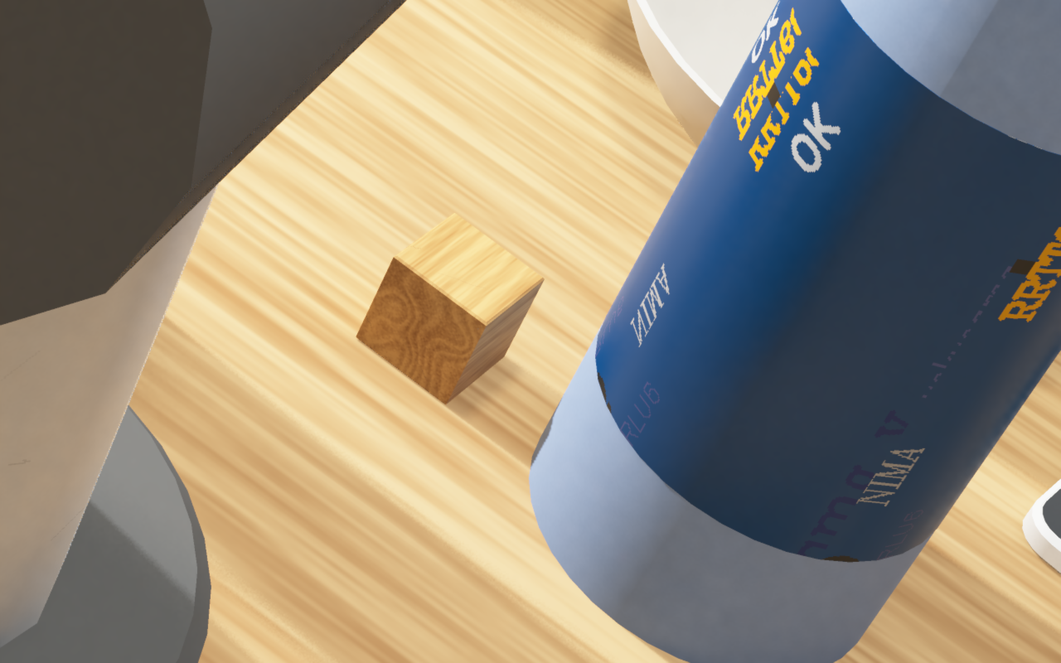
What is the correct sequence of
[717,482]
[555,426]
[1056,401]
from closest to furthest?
[717,482] < [555,426] < [1056,401]

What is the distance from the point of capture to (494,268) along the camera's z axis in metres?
0.649

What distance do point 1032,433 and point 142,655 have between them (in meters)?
0.300

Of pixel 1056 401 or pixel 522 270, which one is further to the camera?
pixel 1056 401

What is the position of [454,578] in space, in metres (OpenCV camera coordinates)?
(-0.017, 0.054, 0.609)

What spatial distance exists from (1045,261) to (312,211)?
0.208 metres

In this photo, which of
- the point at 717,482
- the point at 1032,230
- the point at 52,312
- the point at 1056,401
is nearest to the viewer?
the point at 52,312

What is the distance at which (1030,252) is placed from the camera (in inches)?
21.33

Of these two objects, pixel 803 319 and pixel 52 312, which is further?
pixel 803 319

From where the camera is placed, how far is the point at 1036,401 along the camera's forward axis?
0.742m

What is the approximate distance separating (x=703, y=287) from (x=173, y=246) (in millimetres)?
161

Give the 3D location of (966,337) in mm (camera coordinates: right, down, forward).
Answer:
(87, 1, 555)

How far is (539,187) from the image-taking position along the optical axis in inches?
28.59

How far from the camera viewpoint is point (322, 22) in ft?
1.286

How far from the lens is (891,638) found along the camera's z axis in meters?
0.650

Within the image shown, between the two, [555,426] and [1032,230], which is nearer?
[1032,230]

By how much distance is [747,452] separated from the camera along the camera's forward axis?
0.581 meters

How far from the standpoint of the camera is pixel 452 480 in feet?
2.072

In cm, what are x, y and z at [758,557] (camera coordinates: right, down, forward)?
(4.9, 4.8, 59.6)

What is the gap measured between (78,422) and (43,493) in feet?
0.054

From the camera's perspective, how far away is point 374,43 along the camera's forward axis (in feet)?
2.445

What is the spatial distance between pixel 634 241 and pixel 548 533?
121 millimetres

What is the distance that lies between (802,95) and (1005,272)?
53 millimetres
